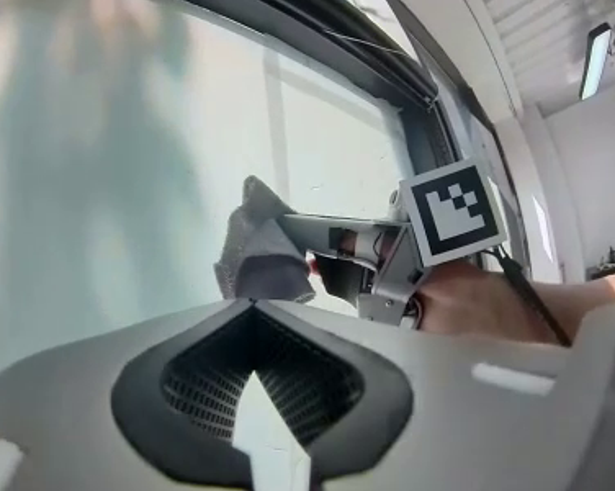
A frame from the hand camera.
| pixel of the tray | not in frame |
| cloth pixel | (259, 243) |
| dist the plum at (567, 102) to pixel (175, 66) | not in view |
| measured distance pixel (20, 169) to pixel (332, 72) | 0.49 m |
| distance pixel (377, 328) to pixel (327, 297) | 0.24 m |
